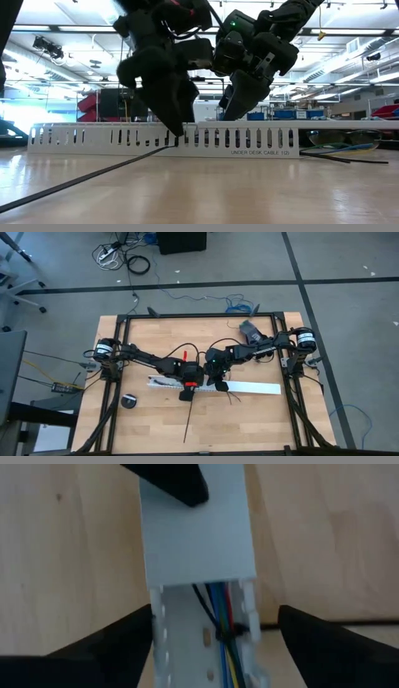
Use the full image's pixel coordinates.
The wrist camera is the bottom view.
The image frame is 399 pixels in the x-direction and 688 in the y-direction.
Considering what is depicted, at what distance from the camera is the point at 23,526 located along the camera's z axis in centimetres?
14.7

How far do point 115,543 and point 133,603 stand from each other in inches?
1.84

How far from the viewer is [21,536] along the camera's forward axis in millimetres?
147

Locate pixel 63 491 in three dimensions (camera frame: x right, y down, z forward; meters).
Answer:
(-0.104, -0.065, 0.150)

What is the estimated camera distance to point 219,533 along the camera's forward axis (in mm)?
90

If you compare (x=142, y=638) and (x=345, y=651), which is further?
(x=142, y=638)

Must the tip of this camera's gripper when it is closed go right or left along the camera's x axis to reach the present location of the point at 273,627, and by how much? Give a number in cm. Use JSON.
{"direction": "right", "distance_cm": 4.0}

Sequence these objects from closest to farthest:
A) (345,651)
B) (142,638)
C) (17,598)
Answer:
(345,651), (142,638), (17,598)

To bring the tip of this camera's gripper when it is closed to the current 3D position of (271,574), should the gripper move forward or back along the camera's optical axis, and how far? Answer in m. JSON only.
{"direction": "forward", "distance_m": 0.034}

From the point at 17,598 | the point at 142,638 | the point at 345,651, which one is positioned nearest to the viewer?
the point at 345,651

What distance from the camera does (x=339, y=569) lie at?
0.474 feet

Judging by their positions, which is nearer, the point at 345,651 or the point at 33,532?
the point at 345,651

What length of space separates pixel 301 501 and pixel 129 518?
0.129 m

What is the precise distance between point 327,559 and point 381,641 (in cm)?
6.6

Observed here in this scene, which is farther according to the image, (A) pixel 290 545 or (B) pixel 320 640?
(A) pixel 290 545

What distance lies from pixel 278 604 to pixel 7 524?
0.676 ft

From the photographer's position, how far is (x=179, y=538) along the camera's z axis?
0.299 feet

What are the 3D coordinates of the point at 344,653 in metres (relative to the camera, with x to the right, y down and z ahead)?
(0.047, 0.025, 0.065)

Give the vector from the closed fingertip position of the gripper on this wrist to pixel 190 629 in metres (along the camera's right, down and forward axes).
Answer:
(-0.017, 0.013, 0.014)

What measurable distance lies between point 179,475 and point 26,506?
147 mm

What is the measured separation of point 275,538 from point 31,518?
18.0 cm

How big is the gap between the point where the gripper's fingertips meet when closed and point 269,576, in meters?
0.056

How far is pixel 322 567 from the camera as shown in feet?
0.476

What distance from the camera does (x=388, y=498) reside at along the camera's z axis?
0.488 feet

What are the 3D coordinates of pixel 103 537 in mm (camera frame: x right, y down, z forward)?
(-72, -30, 148)

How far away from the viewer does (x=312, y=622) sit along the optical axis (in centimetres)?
8.2

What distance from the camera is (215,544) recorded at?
9.0cm
